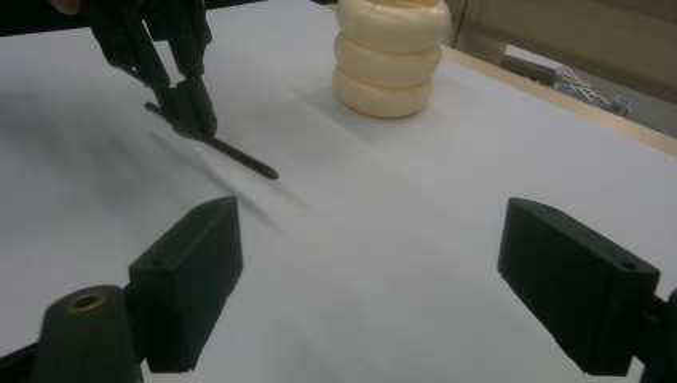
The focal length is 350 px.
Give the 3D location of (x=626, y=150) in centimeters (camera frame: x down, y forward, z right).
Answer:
(-3.9, 33.3, 27.9)

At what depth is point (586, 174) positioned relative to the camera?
0.299m

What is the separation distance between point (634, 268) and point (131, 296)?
9.5 cm

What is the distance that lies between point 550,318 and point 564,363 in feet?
0.434

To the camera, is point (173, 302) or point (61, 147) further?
point (61, 147)

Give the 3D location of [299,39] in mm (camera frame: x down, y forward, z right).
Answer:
(-208, 471, -53)

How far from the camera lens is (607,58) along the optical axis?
1279 millimetres

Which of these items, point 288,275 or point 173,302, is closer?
point 173,302

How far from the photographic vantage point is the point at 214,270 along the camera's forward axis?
0.265ft

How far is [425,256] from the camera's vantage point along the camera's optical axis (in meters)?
0.223

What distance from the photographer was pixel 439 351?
0.589ft

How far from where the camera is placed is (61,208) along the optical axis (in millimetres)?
230

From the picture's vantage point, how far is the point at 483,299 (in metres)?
0.203

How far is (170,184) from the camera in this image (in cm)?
25.3

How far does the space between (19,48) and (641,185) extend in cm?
63.9

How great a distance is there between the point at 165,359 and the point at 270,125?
0.880 feet

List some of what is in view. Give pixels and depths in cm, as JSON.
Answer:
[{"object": "rod", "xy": [243, 158], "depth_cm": 25.9}, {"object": "cream holder", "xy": [390, 56], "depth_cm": 29.6}]

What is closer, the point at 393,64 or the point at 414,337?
the point at 414,337
